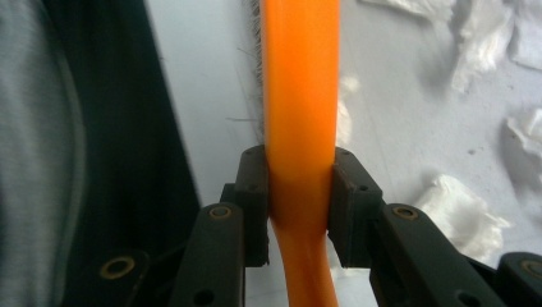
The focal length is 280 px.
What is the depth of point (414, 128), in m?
0.15
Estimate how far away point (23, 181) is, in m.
0.19
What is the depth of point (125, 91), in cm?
18.1
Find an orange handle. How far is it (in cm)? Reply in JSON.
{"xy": [299, 22], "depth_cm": 7.8}
